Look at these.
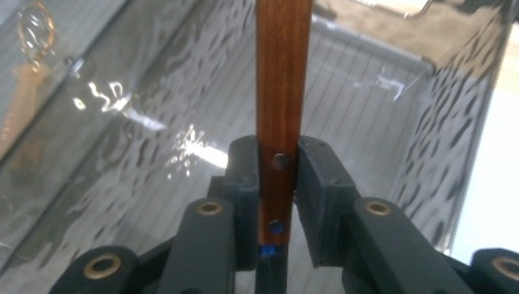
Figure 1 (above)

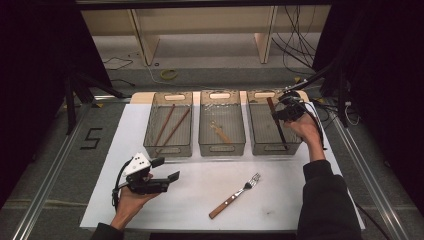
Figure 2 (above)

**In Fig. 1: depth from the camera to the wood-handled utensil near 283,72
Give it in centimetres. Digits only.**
8

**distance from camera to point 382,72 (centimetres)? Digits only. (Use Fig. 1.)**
23

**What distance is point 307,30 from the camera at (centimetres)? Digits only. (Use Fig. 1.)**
8

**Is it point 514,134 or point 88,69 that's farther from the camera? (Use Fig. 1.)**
point 514,134

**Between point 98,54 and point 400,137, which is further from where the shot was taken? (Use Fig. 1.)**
point 400,137

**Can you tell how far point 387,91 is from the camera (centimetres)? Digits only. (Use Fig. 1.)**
23

